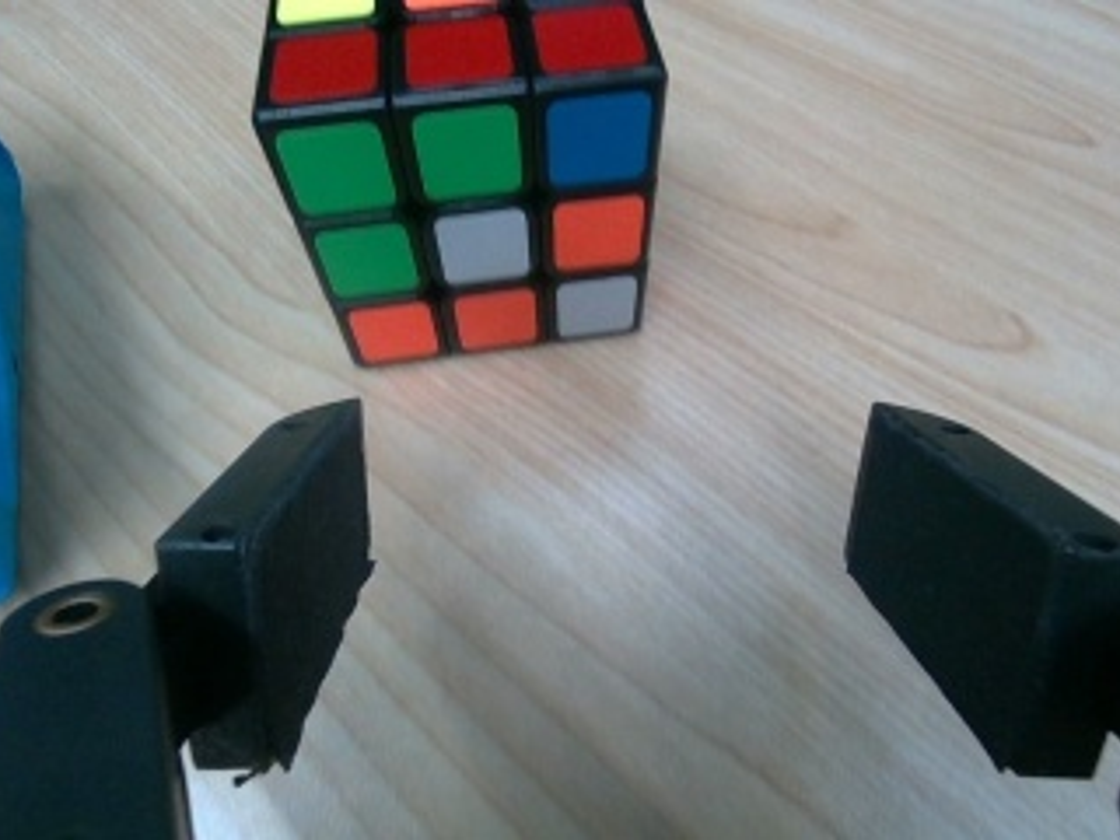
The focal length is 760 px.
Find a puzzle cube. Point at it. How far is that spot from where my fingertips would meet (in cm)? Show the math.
Where the fingertips would meet: pixel (593, 478), depth ≈ 11.2 cm
Puzzle cube: pixel (470, 166), depth ≈ 10.8 cm
Ahead = object depth - fingertip depth = 10.8 - 11.2 = -0.4 cm
Right of the fingertips ≈ -1.8 cm
Down from the fingertips ≈ -4.5 cm
Total distance = √(ahead² + right² + down²) = √((-0.4)² + (-1.8)² + (-4.5)²) = 4.9 cm
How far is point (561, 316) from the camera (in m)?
0.138
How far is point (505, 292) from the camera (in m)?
0.131
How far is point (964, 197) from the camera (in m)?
0.163
